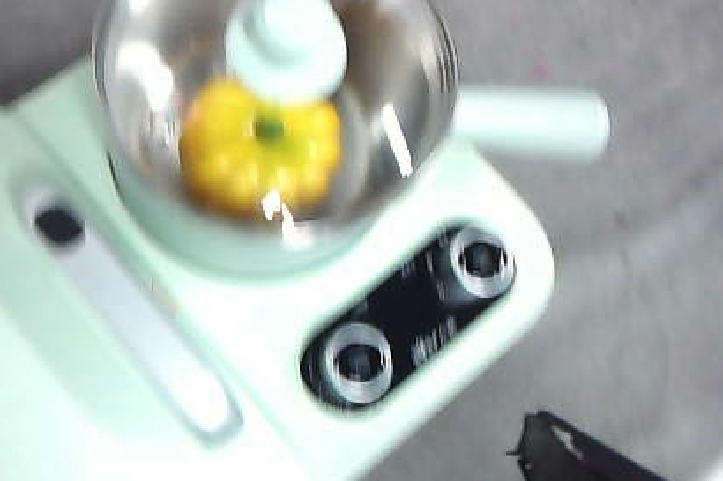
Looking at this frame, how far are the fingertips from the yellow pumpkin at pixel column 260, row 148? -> approximately 22.9 centimetres
